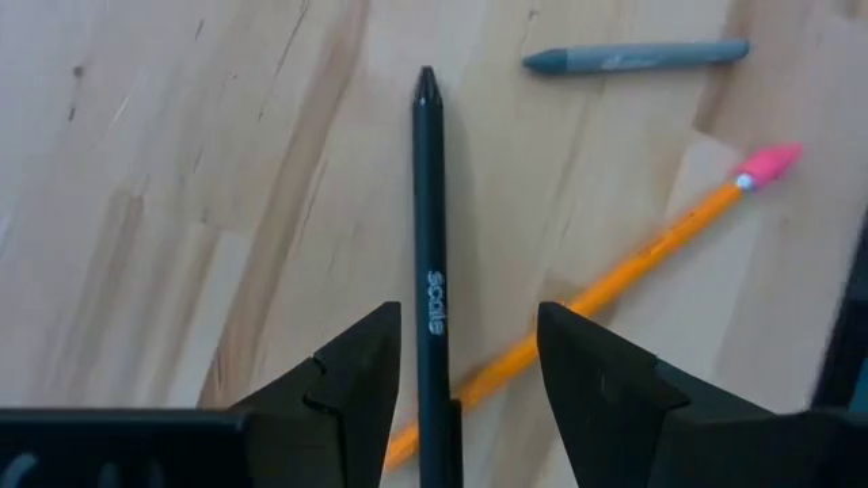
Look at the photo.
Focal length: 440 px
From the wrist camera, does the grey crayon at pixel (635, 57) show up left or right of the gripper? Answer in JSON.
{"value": "right"}
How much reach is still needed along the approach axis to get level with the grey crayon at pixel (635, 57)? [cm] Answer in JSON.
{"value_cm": 7}
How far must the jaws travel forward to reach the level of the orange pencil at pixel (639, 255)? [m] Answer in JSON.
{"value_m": 0.05}
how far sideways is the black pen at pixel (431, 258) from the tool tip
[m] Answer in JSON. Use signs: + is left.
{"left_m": 0.01}
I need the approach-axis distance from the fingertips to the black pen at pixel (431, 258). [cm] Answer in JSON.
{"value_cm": 3}
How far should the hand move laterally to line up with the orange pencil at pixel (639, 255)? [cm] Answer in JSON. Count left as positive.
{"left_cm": -6}
